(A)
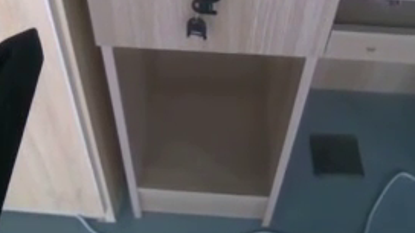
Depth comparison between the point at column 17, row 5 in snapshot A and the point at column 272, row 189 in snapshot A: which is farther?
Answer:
The point at column 272, row 189 in snapshot A
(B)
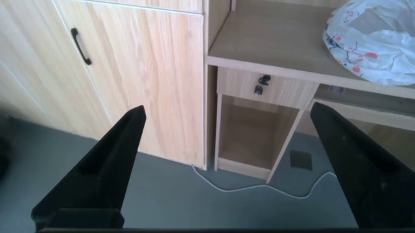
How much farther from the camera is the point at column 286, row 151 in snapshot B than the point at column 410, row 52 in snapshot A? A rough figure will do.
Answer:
22 in
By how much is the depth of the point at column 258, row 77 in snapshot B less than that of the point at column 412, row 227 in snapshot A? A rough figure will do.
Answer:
19 in
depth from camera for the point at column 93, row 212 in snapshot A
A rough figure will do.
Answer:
Around 39 in
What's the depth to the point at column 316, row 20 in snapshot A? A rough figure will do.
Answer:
Around 23 in
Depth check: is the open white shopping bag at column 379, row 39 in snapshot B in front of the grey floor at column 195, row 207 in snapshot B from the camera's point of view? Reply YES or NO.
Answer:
YES
